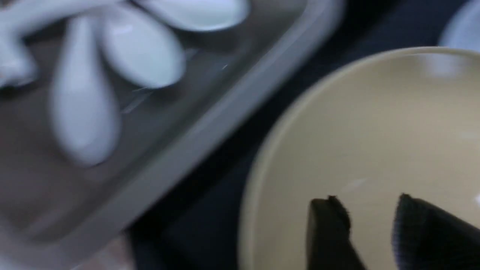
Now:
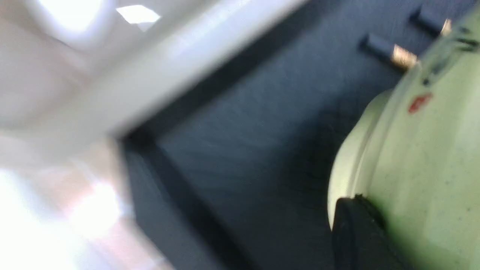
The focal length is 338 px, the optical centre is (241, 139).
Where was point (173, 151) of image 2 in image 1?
[180, 236]
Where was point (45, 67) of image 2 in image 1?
[75, 178]
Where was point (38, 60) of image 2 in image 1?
[69, 174]
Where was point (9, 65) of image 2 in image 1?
[48, 180]
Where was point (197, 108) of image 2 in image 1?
[197, 197]
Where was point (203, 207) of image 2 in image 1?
out of view
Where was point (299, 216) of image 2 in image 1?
out of view
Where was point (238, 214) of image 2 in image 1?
out of view
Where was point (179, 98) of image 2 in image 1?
[181, 190]
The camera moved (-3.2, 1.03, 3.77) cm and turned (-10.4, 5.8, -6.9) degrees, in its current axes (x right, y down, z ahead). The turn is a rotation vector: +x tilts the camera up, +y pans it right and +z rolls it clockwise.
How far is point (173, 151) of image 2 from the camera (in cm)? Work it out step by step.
In image 1: (180, 236)
Lens distortion: small
Corrected for the turn = (180, 236) rotated by (10.4, -5.8, 6.9) degrees = (139, 164)
Disparity in x = 139 − 173 = -34 px
Pixels from centre = 139 − 241 = -102 px
Depth = (focal length × move right − pixels from centre × move ahead) ÷ disparity = (338 × (-3.2) − (-102) × 3.77) ÷ (-34) = (-1081.6 − (-384.54)) ÷ (-34) = -697.06 ÷ (-34) = 20.5 cm
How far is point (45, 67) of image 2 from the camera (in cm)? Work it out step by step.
In image 1: (75, 178)
Lens distortion: small
Corrected for the turn = (75, 178) rotated by (10.4, -5.8, 6.9) degrees = (30, 93)
Disparity in y = 93 − 67 = 26 px
Pixels from centre = 93 − 139 = -46 px
Depth = (focal length × move down − pixels from centre × move ahead) ÷ disparity = (338 × 1.03 − (-46) × 3.77) ÷ 26 = (348.14 − (-173.42)) ÷ 26 = 521.56 ÷ 26 = 20.1 cm
